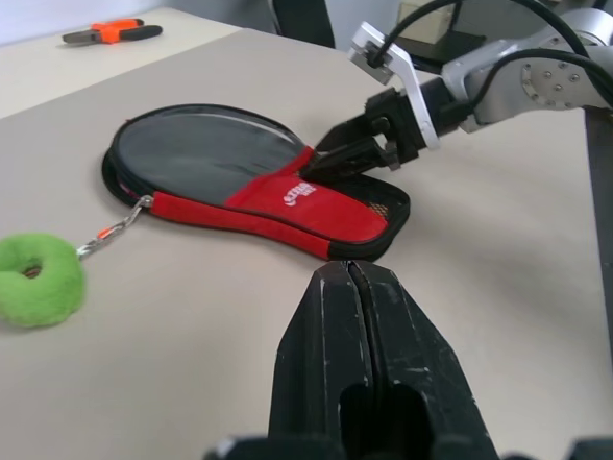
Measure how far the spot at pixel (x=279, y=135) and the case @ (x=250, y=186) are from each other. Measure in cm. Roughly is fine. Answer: 11
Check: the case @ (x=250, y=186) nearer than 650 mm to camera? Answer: yes
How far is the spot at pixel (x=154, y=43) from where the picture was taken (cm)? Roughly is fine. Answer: 68
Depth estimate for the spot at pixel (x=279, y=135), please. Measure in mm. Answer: 436
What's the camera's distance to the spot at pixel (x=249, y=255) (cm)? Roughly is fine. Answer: 31
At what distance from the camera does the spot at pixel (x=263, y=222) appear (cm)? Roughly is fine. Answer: 31
